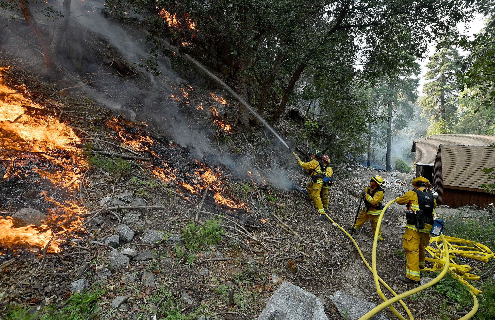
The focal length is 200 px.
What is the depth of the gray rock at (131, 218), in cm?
418.0
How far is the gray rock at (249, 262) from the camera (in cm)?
395.3
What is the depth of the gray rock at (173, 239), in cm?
406.6
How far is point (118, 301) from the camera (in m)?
2.760
